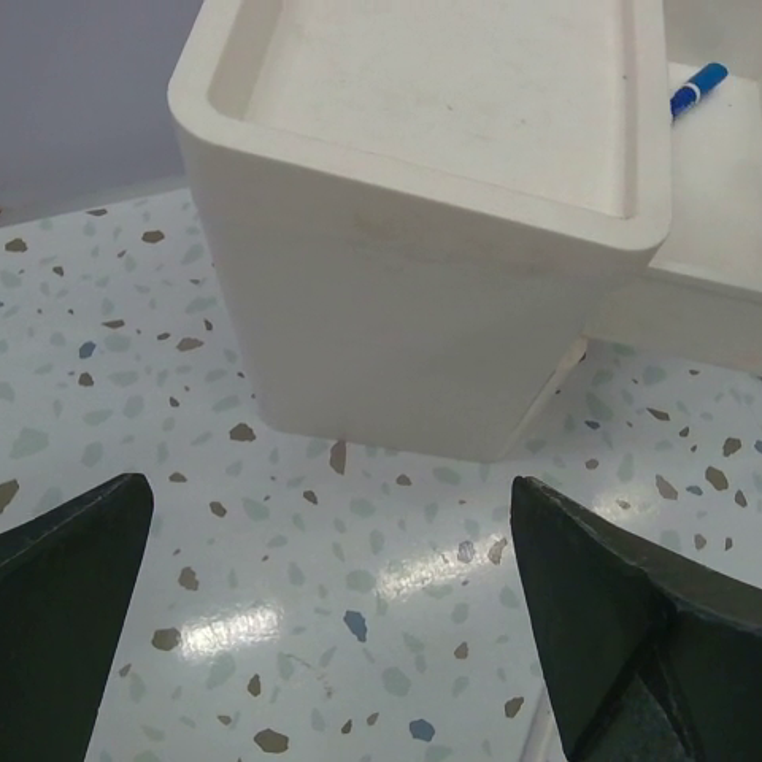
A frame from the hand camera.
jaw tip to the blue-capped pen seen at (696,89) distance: 39.2cm
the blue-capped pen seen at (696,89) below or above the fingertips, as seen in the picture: above
